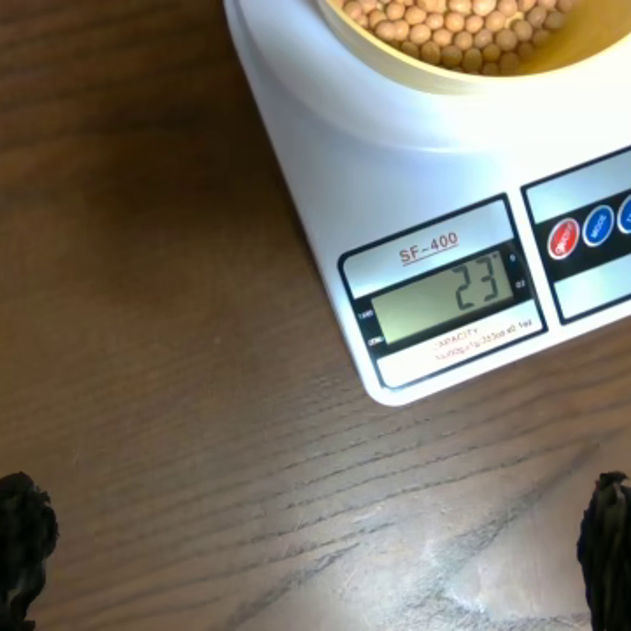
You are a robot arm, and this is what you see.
Check the distance from my fingertips to the display at (465,288).
Answer:
13.6 centimeters
Within 3 centimeters, is the end effector aimed at the scale at (507,211)? (yes/no)
Answer:
no
How far off is the scale at (507,211) from whoever took this picture?
Answer:
21.0 centimeters
